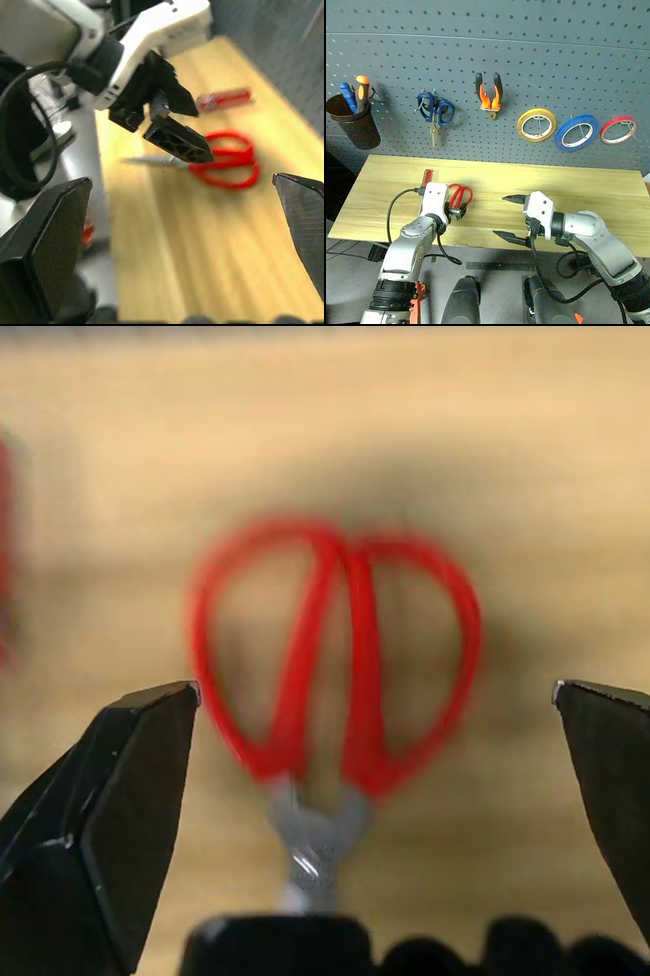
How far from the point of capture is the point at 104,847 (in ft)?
0.211

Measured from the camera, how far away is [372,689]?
0.147 m

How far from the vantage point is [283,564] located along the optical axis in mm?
168

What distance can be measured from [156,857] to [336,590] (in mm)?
101

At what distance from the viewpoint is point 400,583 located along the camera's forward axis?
16.4 centimetres

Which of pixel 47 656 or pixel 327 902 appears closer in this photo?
pixel 327 902

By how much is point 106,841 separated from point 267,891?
74 millimetres

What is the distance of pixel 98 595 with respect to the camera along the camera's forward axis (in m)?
0.165

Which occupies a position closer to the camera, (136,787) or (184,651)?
(136,787)

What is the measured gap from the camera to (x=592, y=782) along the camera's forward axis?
91mm

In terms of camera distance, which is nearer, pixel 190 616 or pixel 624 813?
pixel 624 813

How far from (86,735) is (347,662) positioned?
0.091 metres

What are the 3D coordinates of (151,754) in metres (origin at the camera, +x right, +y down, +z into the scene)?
(-0.025, 0.015, 0.078)

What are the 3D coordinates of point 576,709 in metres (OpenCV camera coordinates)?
(0.047, 0.011, 0.098)

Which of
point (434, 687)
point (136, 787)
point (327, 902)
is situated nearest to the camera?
point (136, 787)

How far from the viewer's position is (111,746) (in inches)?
2.81

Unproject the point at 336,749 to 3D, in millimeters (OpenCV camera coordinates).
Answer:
(3, 27, 146)

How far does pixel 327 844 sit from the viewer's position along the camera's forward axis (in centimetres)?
13.0

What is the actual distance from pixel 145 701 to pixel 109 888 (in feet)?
0.093

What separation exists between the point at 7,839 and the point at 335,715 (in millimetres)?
97

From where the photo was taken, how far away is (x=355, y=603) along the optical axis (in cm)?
15.7

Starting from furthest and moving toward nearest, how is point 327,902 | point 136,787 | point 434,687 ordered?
point 434,687
point 327,902
point 136,787
